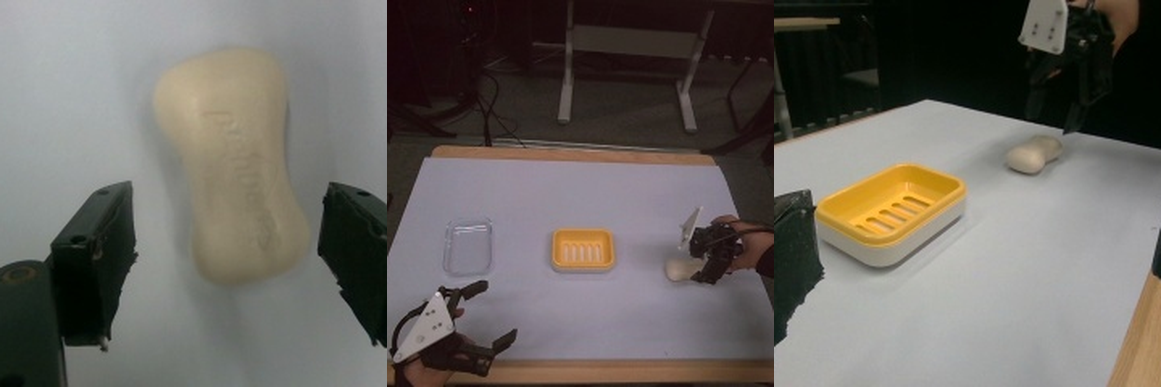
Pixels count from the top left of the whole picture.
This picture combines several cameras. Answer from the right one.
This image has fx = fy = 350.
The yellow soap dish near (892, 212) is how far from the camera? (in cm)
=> 35.0cm.
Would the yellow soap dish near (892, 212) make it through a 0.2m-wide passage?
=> Yes.
